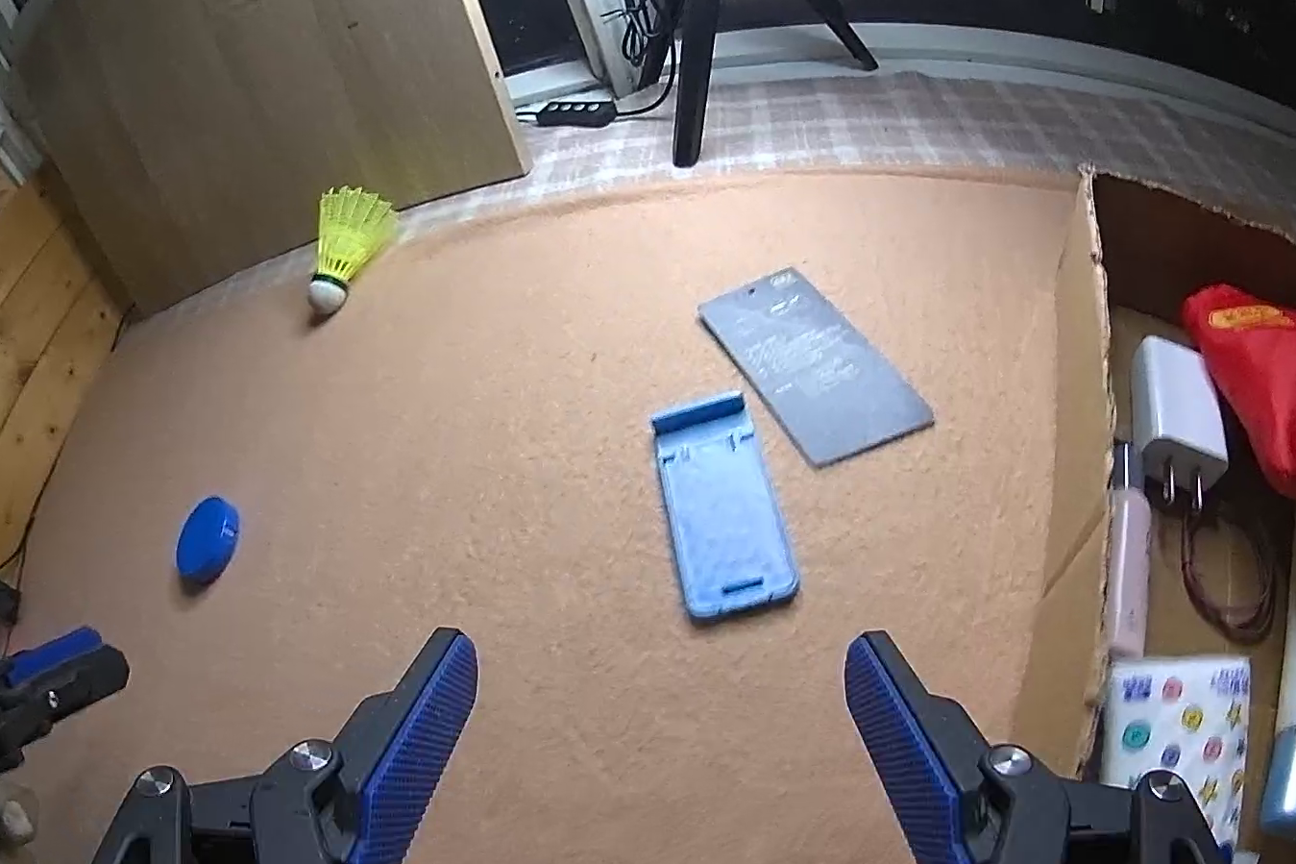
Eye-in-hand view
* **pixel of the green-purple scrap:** No green-purple scrap visible.
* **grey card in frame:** Yes.
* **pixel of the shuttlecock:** column 347, row 247
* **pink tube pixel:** column 1128, row 574
